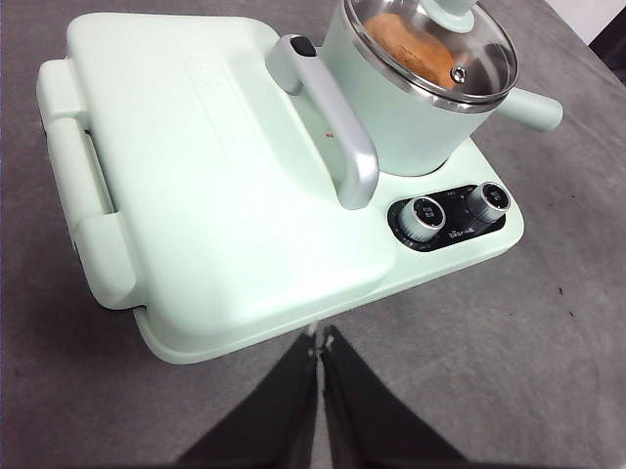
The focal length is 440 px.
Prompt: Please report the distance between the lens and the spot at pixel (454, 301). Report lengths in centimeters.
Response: Approximately 41 cm

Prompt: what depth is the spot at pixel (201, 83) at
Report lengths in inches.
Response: Approximately 13 in

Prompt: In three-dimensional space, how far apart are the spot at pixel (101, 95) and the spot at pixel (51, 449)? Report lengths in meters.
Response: Approximately 0.22 m

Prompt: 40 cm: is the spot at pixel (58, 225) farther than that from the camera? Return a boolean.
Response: False

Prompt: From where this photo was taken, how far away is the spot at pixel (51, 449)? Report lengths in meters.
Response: Approximately 0.25 m

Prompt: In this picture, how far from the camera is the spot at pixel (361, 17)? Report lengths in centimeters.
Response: Approximately 36 cm

